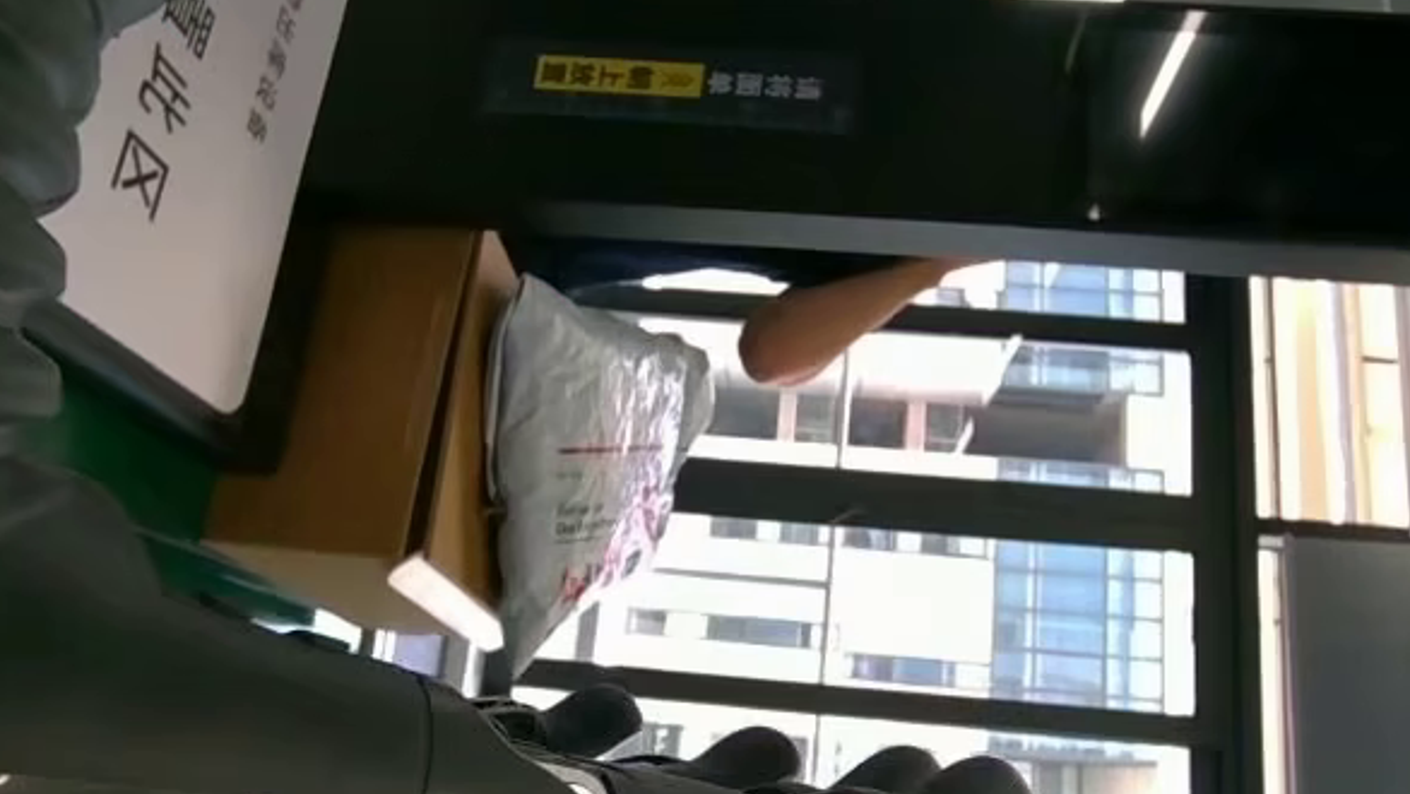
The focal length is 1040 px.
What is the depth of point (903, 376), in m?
3.514
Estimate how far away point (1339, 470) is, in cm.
312.9
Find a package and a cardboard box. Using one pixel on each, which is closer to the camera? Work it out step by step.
Package: at (597, 383), depth ~ 66.7 cm
Cardboard box: at (364, 530), depth ~ 56.5 cm
Compare the depths: 56.5 < 66.7
Closer: cardboard box
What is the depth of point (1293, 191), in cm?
55.6
